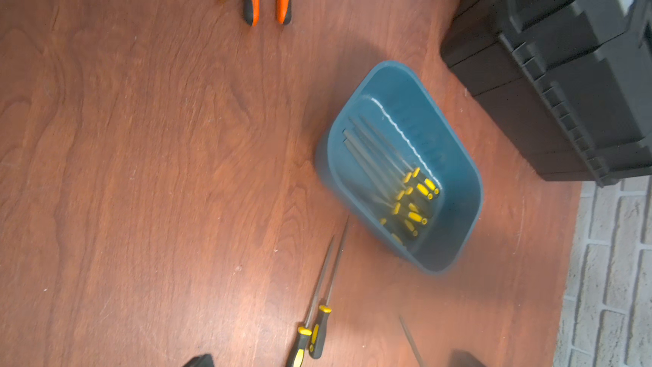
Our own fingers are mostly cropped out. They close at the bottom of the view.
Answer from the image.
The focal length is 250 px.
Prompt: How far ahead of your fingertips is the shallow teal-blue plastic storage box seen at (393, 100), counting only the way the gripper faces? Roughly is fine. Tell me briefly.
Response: 0.31 meters.

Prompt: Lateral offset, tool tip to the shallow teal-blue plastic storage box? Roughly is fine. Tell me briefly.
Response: For the shallow teal-blue plastic storage box: 0.08 meters right.

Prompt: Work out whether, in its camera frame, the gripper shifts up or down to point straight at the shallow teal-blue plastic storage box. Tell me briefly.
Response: That's a move up.

